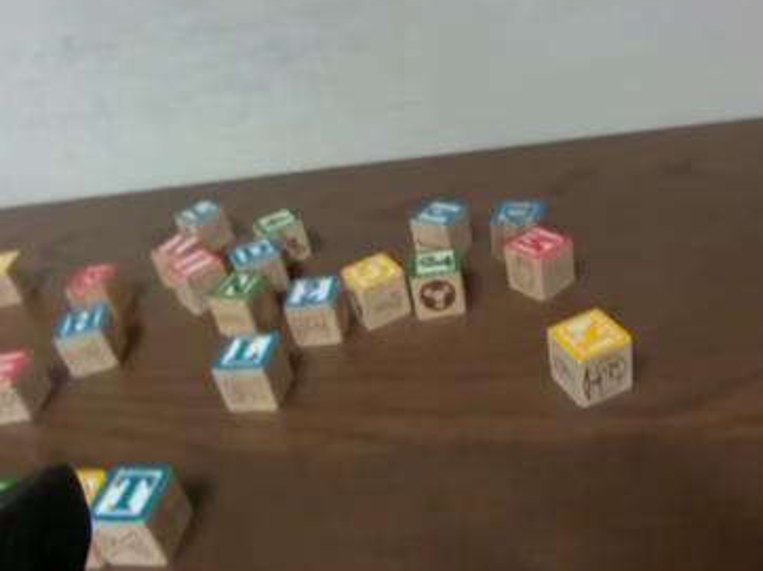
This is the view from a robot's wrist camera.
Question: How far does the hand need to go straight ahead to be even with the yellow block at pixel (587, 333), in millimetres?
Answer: 216

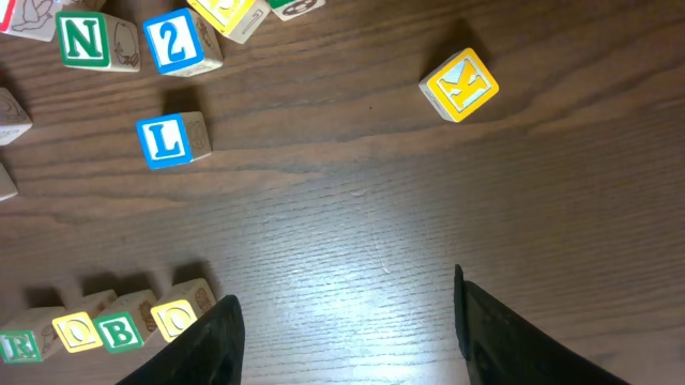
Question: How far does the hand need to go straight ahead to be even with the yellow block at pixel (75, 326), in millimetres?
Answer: 114

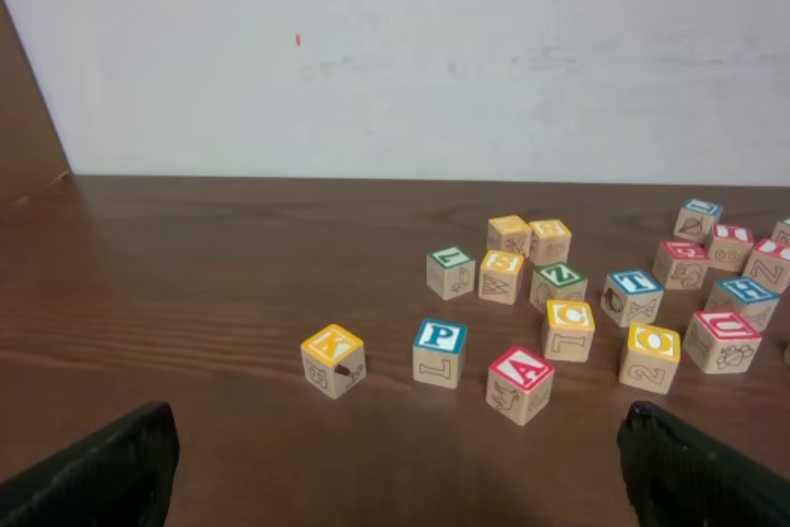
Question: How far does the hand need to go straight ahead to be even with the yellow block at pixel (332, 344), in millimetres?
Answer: 189

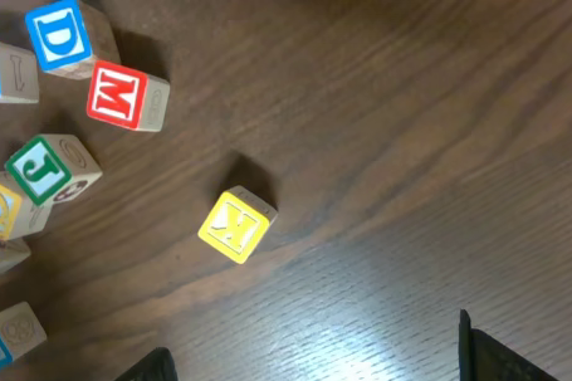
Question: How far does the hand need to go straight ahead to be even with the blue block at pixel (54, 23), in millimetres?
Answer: 162

